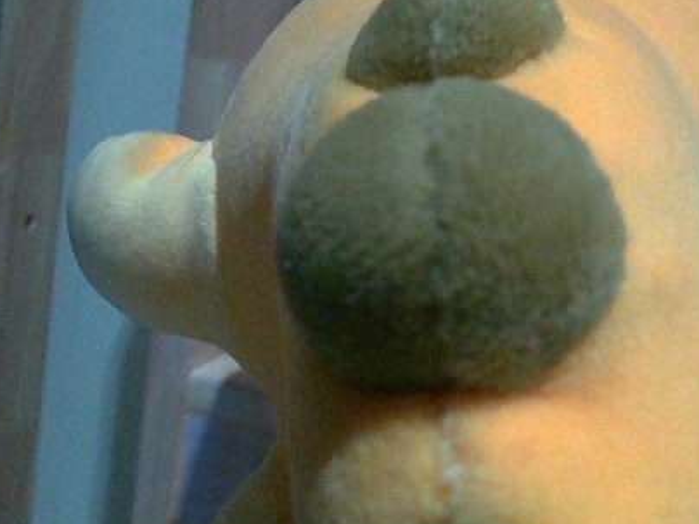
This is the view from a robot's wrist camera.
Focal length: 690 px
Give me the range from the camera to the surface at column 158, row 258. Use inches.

5.3 inches

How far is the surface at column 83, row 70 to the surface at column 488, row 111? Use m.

0.641 metres

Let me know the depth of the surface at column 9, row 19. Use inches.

21.4 inches

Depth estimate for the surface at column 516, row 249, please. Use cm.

5.4 centimetres

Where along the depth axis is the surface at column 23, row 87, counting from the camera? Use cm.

56.3 centimetres

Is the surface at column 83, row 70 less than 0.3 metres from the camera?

no

